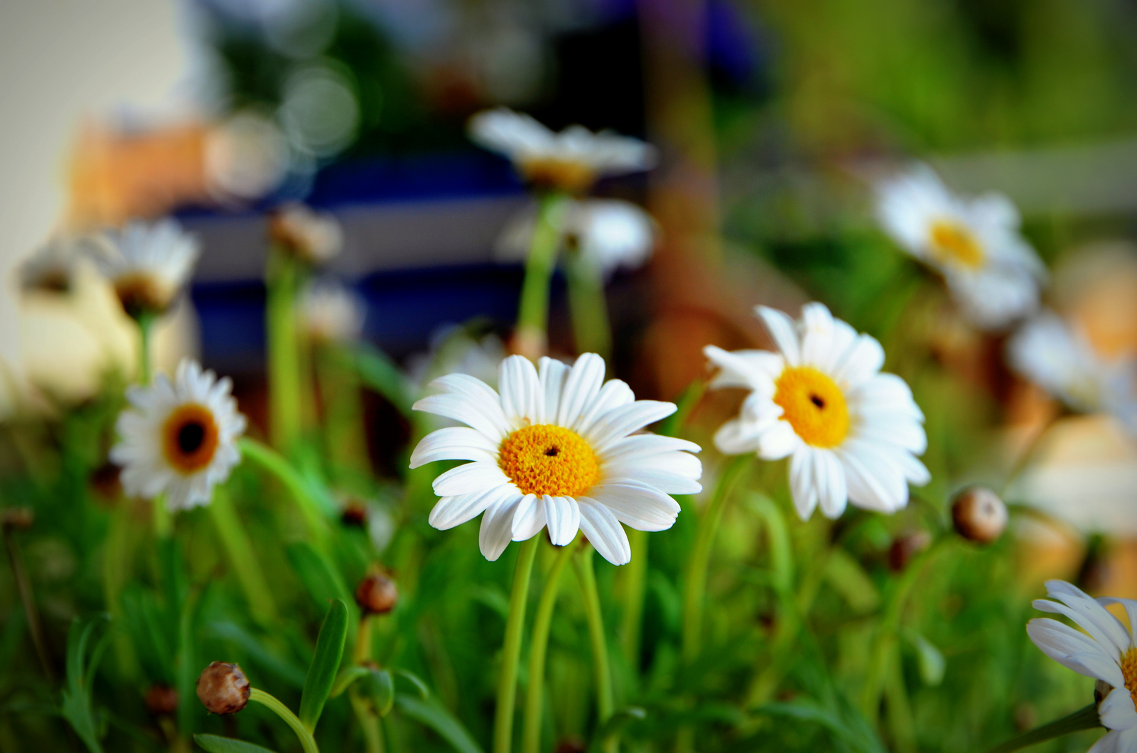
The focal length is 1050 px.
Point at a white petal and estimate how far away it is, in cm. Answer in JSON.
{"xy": [454, 447], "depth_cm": 14.2}
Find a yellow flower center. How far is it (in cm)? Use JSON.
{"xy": [549, 461], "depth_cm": 14.4}
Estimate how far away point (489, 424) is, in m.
0.148
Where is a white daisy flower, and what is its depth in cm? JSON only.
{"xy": [554, 457], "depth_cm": 14.4}
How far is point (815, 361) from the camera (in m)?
0.163
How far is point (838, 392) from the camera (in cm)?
16.2
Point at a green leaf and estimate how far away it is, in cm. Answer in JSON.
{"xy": [324, 663], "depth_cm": 14.4}
